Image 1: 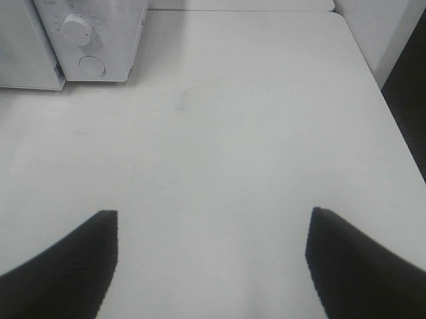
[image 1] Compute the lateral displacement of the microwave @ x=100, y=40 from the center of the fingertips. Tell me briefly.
Around 0.144 metres to the left.
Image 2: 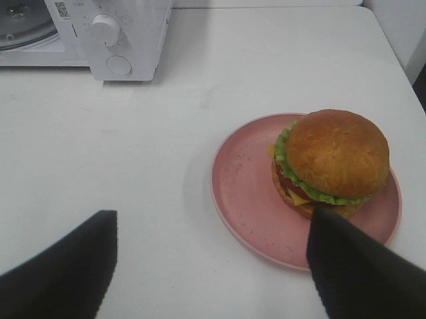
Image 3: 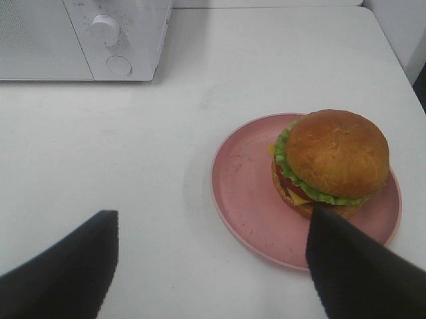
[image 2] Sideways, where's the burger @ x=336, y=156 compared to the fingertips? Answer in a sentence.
That's 0.118 metres to the right.
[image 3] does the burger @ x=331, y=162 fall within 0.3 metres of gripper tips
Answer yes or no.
yes
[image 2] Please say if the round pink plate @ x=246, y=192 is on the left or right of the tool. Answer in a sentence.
I'm going with right.
